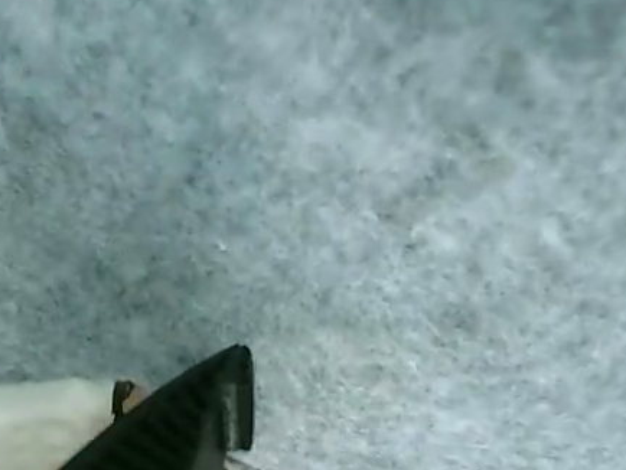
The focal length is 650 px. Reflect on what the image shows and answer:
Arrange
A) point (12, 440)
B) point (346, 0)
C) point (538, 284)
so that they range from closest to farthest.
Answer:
point (346, 0), point (538, 284), point (12, 440)

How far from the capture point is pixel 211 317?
5.88 inches

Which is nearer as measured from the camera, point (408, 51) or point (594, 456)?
point (408, 51)

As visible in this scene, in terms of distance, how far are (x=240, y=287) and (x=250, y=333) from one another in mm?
13

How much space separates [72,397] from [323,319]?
70 millimetres

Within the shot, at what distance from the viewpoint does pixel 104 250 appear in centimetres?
14.3

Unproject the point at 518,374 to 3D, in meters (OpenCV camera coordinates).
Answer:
(0.046, 0.031, 0.146)

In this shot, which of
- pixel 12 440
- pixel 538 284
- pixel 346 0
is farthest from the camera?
pixel 12 440

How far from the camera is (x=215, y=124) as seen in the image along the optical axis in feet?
0.40

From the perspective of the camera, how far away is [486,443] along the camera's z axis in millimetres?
160

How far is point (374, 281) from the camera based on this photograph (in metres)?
0.14

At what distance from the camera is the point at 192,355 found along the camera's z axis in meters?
0.16

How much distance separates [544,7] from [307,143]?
46mm

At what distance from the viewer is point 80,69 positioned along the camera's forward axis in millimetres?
120

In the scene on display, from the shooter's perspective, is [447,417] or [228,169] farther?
[447,417]

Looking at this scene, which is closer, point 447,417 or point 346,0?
point 346,0

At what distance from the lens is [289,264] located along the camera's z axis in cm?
13.8

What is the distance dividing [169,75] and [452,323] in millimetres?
77

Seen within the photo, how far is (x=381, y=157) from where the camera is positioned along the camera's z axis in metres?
0.12

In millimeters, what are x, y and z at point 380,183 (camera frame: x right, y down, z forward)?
(13, -10, 125)

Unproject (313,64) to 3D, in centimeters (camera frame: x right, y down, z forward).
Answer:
(0.0, -3.0, 11.4)
